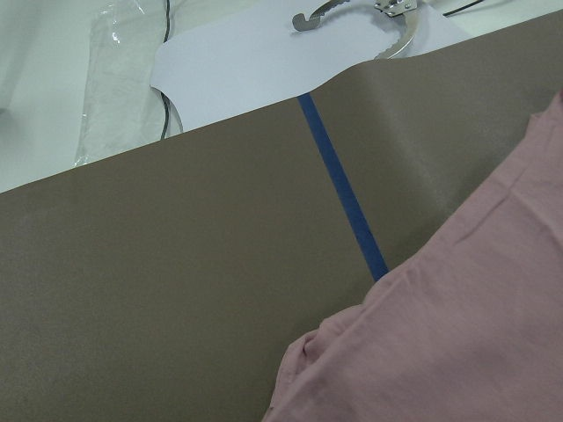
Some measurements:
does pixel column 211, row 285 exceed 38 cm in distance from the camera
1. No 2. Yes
1
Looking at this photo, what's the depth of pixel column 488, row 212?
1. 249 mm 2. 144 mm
1
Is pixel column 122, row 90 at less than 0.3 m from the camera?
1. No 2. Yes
1
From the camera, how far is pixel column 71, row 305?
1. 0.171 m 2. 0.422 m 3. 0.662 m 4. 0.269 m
4
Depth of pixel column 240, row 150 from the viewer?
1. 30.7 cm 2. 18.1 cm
1
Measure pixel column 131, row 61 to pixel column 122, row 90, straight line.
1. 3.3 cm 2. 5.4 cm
2
